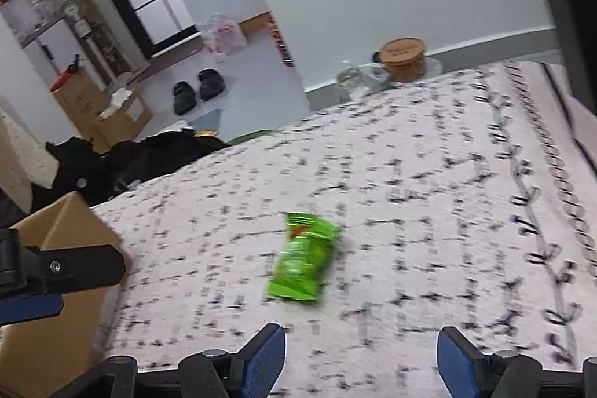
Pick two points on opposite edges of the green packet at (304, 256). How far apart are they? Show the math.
Physical size ~ 5.6 cm
Edge pixels: (293, 299), (315, 216)
Size in the image = sqrt((315 - 293)**2 + (299 - 216)**2) = 86 px
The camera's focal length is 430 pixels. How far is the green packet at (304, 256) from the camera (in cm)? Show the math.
Depth = focal length * physical size / size in the image = 430 * 5.6 / 86 = 28.0 cm
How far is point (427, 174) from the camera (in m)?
0.312
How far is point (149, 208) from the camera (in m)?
0.443
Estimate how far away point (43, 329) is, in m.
0.260
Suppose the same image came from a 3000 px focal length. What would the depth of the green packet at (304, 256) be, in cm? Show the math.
Depth = focal length * physical size / size in the image = 3000 * 5.6 / 86 = 195.3 cm
